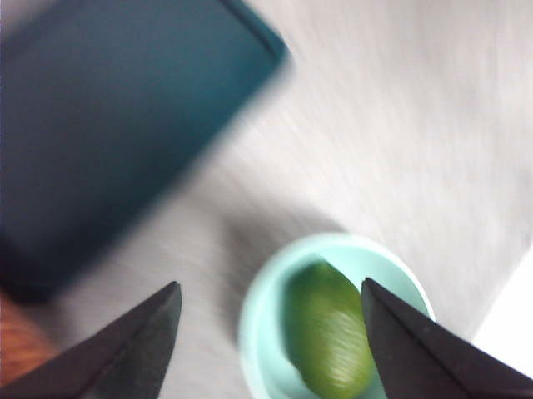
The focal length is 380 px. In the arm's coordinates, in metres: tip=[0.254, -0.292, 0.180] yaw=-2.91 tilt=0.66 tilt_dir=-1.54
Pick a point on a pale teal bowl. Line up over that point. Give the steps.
Pale teal bowl: pixel (272, 378)
Spot straight below the gripper: (241, 302)
Error right in the image: about 0.021 m
Error up in the image: about -0.049 m
Image right, in the arm's axes = (cos(yaw), sin(yaw)) = (cos(-2.91), sin(-2.91)) = (-0.973, -0.230)
Image up, in the arm's axes = (-sin(yaw), cos(yaw)) = (0.230, -0.973)
Move = error right * image right + error up * image up = 0.021 * (-0.973, -0.230) + (-0.049) * (0.230, -0.973) = (-0.032, 0.043) m
Goal = tip + move = (0.254, -0.292) + (-0.032, 0.043) = (0.222, -0.249) m
Distance to move = sqrt((-0.032)^2 + 0.043^2) = 0.054 m
Lined up already (within 0.02 m)? 0.054 >= 0.02, so no
